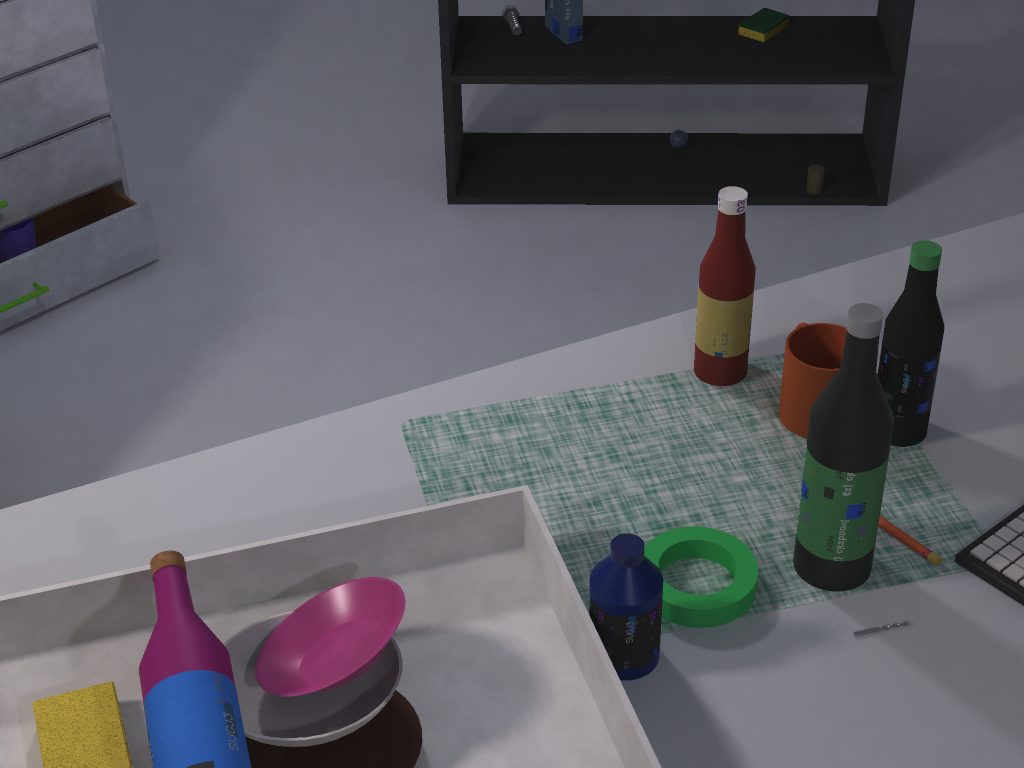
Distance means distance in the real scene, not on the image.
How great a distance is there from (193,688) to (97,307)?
192.6cm

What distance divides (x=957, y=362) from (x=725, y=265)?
0.318 meters

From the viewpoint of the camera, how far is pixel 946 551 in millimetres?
1684

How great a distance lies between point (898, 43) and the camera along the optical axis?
3225 mm

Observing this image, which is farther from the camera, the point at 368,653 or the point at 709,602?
the point at 709,602

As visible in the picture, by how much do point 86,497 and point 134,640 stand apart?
0.226 metres

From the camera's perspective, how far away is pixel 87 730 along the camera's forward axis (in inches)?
58.16

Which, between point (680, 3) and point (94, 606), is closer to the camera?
point (94, 606)

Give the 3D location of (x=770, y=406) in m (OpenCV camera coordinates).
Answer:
(0.283, 0.025, 1.871)

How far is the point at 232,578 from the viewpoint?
1611 mm

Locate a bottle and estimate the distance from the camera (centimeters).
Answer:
[725, 296], 182.8 centimeters

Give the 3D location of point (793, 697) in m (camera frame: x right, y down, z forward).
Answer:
(0.254, 0.282, 1.537)

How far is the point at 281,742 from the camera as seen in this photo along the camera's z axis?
1.417m

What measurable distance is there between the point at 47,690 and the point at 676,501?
64.3 centimetres

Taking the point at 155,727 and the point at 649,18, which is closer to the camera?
the point at 155,727

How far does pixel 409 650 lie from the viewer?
1.586 meters

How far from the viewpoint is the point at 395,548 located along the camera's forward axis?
165.0 centimetres

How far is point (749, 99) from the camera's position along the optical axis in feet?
12.437
